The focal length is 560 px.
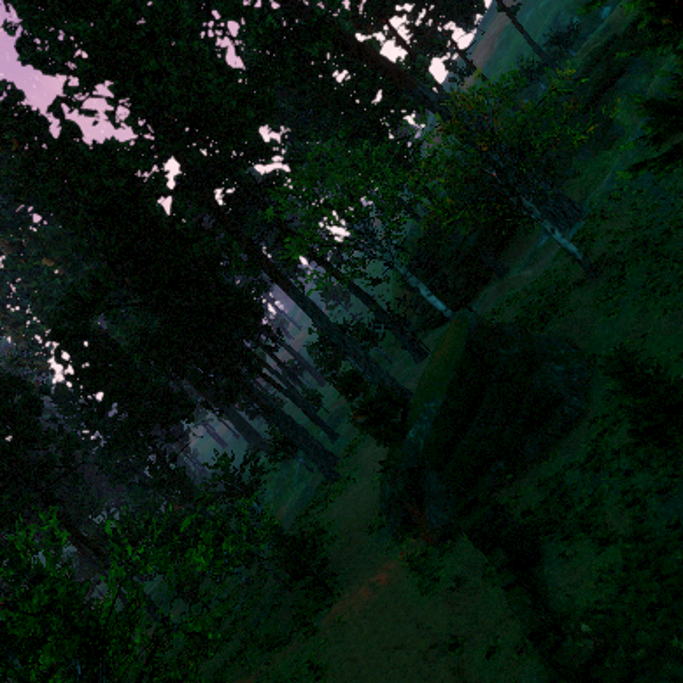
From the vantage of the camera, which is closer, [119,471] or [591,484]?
[591,484]

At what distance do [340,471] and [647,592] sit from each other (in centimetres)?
2606

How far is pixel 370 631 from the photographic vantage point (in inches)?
769

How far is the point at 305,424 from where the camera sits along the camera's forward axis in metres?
60.9

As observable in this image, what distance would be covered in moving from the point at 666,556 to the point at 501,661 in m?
4.64

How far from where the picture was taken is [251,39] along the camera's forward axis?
101ft

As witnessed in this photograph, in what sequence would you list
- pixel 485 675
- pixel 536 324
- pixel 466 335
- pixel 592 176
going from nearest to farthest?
pixel 485 675 → pixel 466 335 → pixel 536 324 → pixel 592 176

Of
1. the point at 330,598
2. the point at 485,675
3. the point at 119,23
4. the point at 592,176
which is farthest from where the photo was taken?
the point at 592,176

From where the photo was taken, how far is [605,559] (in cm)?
1445

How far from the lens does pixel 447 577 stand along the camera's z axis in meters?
19.5

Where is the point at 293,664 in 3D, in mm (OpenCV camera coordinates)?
(-1939, 12269, 20843)

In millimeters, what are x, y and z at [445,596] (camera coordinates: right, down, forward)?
(3192, 8232, 18488)

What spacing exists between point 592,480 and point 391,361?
4005 centimetres

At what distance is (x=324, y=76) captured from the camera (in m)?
45.9

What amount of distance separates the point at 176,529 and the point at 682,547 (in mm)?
35989

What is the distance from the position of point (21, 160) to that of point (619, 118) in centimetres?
4440

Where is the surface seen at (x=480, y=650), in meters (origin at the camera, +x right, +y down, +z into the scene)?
(3.55, 8.22, 15.33)

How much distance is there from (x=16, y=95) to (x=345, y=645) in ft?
136

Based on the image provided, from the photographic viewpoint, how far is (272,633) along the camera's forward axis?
24.7 m

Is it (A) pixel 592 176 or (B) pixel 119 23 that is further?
(A) pixel 592 176

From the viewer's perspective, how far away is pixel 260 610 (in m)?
27.9

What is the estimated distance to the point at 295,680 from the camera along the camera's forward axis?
1973 cm

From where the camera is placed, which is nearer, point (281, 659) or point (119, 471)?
point (281, 659)
